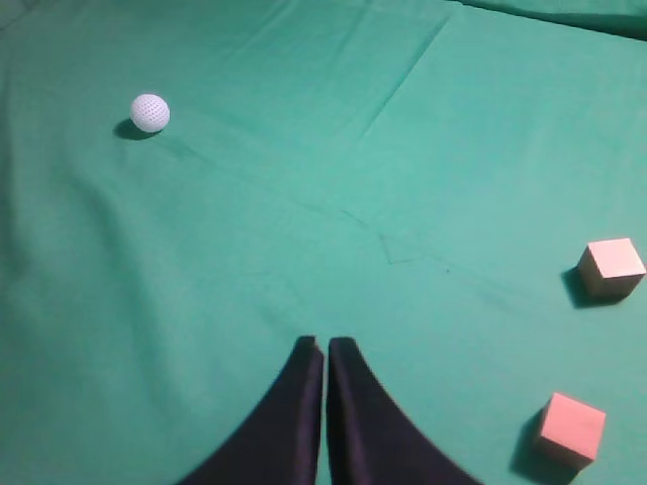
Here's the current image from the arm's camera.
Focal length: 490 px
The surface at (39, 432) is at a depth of thirty-four centimetres.
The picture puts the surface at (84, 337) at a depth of thirty-eight centimetres.
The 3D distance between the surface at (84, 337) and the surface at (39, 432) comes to seven centimetres.
